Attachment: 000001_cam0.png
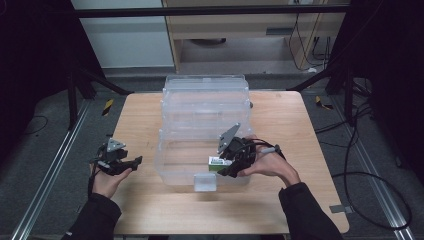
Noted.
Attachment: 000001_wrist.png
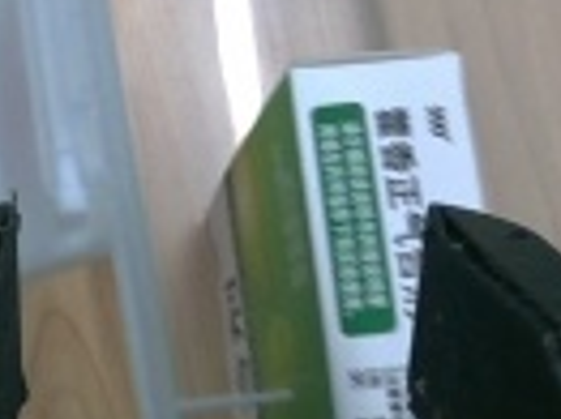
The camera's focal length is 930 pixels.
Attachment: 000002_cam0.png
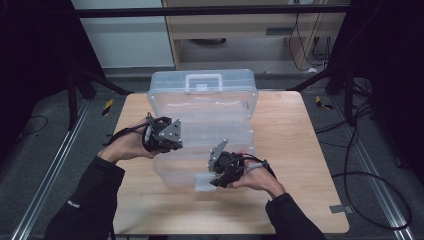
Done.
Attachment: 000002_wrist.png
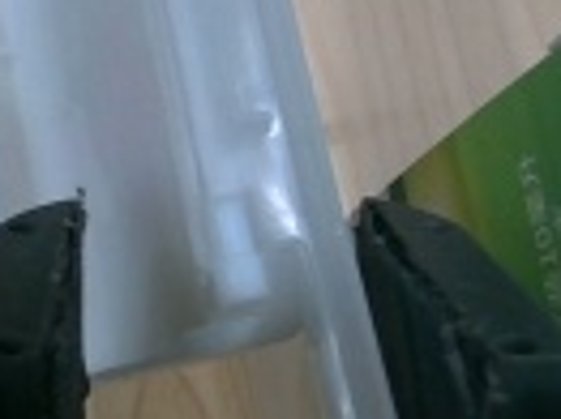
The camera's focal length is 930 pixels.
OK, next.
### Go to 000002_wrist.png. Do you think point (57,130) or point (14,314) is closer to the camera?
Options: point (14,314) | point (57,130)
point (14,314)

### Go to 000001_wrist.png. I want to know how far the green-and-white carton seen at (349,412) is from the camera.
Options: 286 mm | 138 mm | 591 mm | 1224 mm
138 mm

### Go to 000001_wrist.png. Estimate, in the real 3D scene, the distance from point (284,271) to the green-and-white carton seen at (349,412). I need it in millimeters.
31 mm

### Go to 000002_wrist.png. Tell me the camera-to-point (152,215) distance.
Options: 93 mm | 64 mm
93 mm

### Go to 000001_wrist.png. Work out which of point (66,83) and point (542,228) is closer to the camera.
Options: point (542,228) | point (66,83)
point (66,83)

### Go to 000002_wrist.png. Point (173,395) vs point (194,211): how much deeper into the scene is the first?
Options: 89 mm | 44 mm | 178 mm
89 mm

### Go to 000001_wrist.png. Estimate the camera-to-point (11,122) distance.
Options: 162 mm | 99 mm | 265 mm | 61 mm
162 mm

